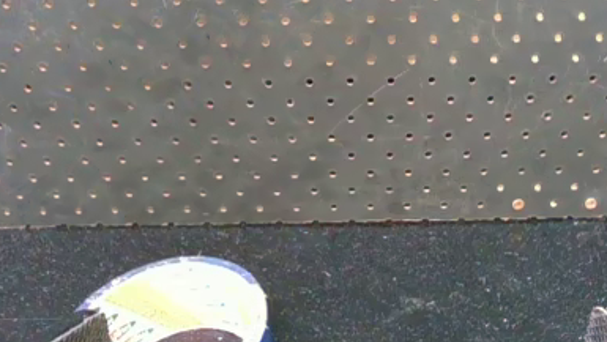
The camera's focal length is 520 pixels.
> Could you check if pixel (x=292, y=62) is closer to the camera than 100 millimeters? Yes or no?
no
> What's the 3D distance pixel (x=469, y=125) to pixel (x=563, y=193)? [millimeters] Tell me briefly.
approx 86 millimeters
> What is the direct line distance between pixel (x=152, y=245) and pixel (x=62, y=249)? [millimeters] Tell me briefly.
Estimated: 61 millimeters.
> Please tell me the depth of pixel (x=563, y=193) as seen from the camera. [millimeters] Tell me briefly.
Roughly 340 millimeters from the viewpoint.
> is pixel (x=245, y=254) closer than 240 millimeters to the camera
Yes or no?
no
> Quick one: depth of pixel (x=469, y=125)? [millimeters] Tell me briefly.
About 325 millimeters.
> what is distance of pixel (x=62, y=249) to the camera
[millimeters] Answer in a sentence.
Pixel (x=62, y=249) sits about 366 millimeters away.
